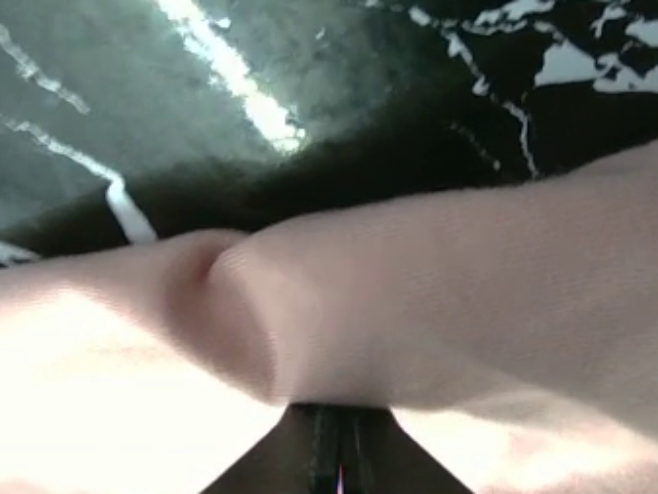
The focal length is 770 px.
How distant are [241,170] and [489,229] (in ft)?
0.133

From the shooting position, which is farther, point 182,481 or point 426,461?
point 182,481

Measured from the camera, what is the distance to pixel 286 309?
113 mm

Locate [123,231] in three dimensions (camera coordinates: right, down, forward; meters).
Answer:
(-0.037, -0.003, 0.138)

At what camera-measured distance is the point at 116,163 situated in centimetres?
12.3

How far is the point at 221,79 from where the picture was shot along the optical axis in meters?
0.103

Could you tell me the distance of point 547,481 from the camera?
15.4 cm

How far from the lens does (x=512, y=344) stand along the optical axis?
9.9cm

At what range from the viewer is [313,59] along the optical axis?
0.097 meters

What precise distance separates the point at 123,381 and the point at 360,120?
92 millimetres

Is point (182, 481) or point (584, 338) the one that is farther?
point (182, 481)

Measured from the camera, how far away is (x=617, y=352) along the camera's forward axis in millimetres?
93

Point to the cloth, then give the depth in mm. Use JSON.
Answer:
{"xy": [496, 309], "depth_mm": 97}

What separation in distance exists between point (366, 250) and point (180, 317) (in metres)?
0.038

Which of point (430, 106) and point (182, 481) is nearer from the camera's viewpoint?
point (430, 106)

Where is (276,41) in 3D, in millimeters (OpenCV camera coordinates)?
(-7, -25, 96)

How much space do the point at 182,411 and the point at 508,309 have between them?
100 mm

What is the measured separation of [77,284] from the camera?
13.7 cm
